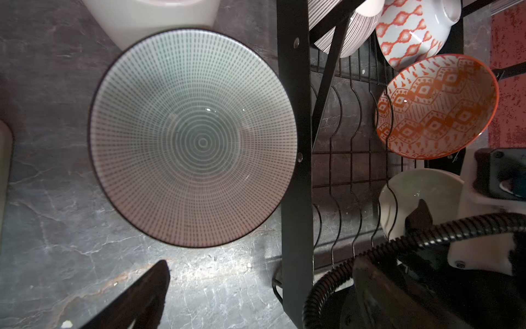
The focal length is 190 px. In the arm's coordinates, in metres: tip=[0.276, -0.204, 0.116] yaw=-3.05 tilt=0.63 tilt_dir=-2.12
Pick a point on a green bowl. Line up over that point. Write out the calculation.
Green bowl: at (193, 140)
Spot straight below the gripper: (216, 218)
Gap right in the image ~ -0.027 m
Gap up in the image ~ 0.069 m
Image right, in the arm's axes = (cos(yaw), sin(yaw)) = (cos(-3.05), sin(-3.05)) = (-0.996, -0.091)
Image up, in the arm's axes = (-sin(yaw), cos(yaw)) = (0.091, -0.996)
Move = gap right * image right + gap up * image up = -0.027 * (-0.996, -0.091) + 0.069 * (0.091, -0.996) = (0.033, -0.066) m
New position = tip + move = (0.276, -0.204) + (0.033, -0.066) = (0.309, -0.270) m
Distance to move = sqrt(0.033**2 + (-0.066)**2) = 0.074 m
Lined up to begin with (within 0.02 m)? 0.074 >= 0.02, so no
